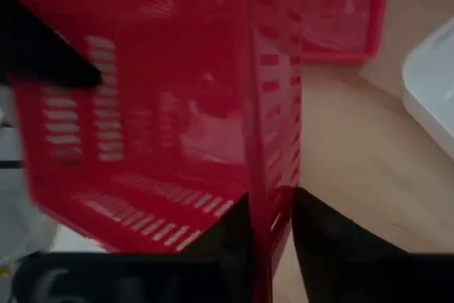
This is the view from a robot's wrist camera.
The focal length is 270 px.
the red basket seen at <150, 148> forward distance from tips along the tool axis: 0.09 m
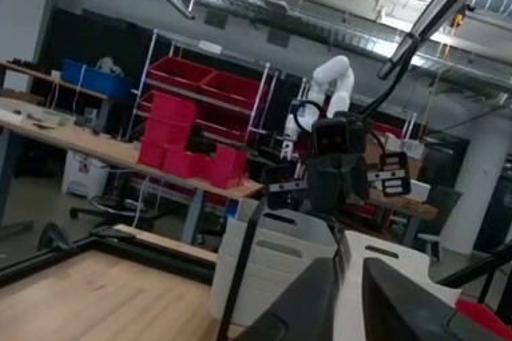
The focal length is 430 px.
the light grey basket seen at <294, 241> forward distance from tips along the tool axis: 0.37 m
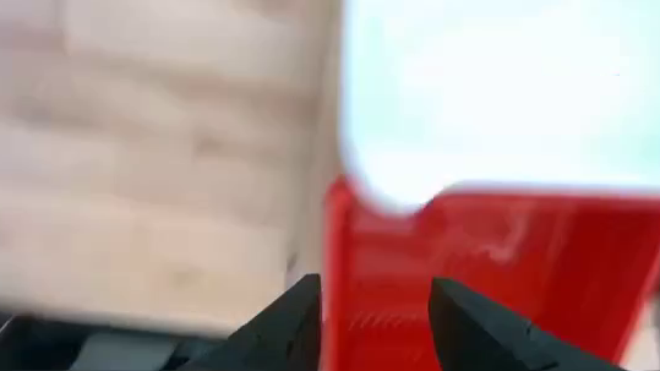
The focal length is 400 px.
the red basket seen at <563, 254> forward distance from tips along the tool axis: 0.12 m
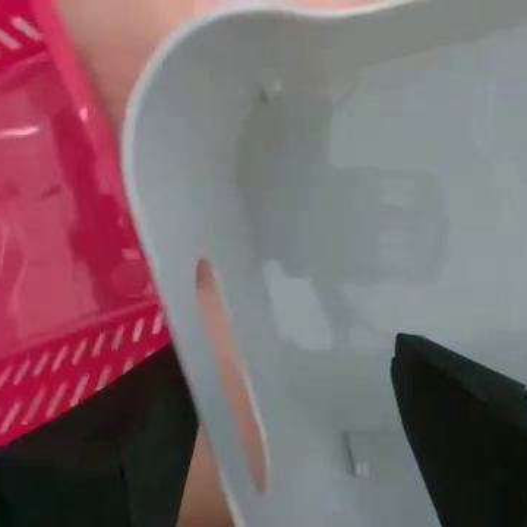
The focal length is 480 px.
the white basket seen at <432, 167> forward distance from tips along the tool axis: 0.06 m
